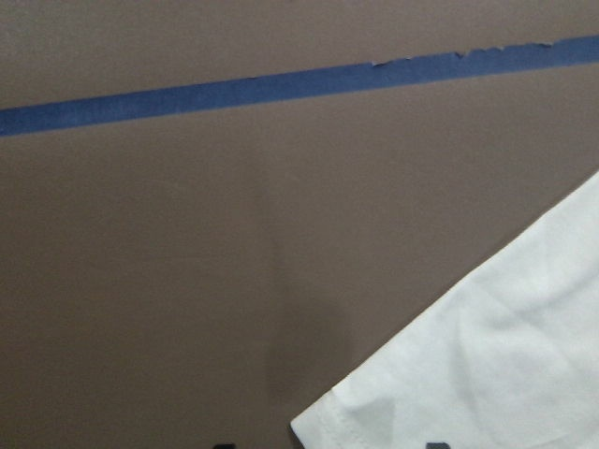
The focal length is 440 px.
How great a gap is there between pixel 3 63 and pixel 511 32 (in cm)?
18.8

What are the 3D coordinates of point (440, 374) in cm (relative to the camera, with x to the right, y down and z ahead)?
(5.3, 5.6, 16.5)

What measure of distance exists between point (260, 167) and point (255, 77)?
33 mm

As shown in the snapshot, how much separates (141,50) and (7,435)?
15.5cm

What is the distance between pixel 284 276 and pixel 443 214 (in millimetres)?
64

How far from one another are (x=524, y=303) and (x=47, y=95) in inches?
7.64

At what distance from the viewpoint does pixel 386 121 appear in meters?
0.161

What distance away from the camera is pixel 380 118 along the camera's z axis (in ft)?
0.529

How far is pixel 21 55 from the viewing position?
0.521ft

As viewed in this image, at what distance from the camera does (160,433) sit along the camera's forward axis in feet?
0.546

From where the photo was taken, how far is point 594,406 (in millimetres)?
166

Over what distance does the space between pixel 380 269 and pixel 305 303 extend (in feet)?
0.102

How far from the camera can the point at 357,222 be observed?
6.42 inches

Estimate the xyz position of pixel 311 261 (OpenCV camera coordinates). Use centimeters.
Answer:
(0.4, 1.3, 16.4)

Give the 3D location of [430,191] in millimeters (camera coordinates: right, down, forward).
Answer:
(49, -13, 163)

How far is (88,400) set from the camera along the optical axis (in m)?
0.166

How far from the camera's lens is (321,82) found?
16.0cm

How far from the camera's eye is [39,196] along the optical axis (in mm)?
161
